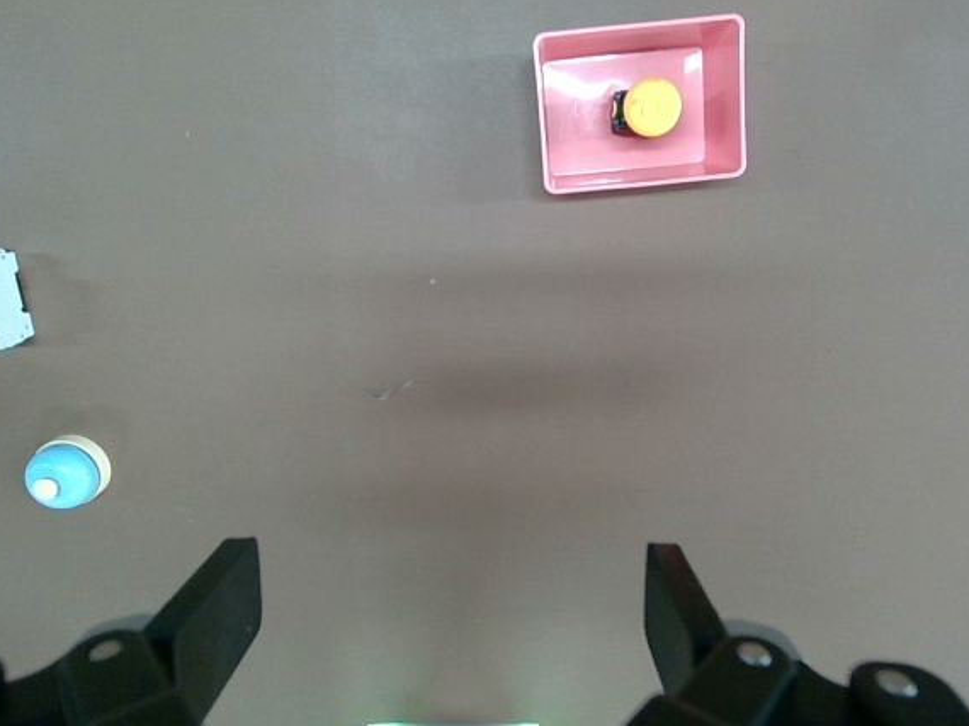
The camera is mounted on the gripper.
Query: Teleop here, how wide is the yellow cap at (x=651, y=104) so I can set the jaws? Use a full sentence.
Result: The breadth of the yellow cap at (x=651, y=104) is about 3.9 centimetres.
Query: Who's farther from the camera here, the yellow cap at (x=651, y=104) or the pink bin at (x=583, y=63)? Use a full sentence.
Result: Between the pink bin at (x=583, y=63) and the yellow cap at (x=651, y=104), the one that lies farther from the camera is the pink bin.
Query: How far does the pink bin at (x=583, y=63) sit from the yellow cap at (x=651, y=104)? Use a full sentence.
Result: Between the yellow cap at (x=651, y=104) and the pink bin at (x=583, y=63), the distance is 9.4 centimetres.
